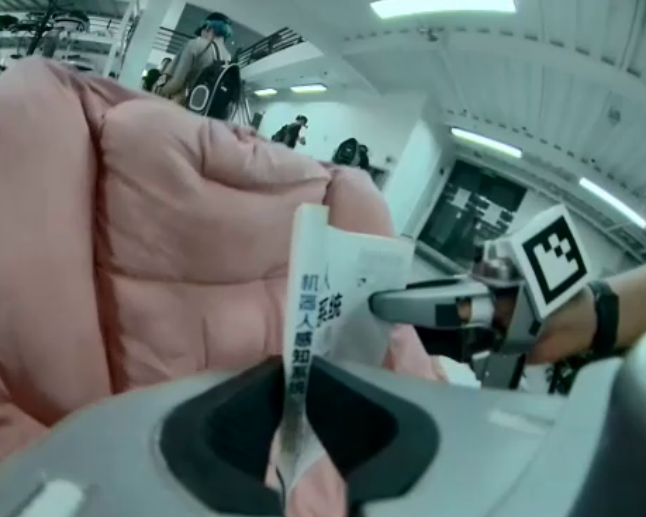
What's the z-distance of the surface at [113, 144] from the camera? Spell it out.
one hundred twenty-six millimetres
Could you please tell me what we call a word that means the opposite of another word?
An antonym
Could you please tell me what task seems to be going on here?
A thin book or booklet is being handled with grippers in front of a pink padded surface.
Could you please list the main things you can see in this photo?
There is a pink padded seat or cushion, a booklet, grippers, a cube with a black and white marker, part of an arm, ceiling lights and some people in the background.
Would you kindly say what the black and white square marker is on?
On the white cube
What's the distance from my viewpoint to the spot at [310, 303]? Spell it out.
ninety-five millimetres
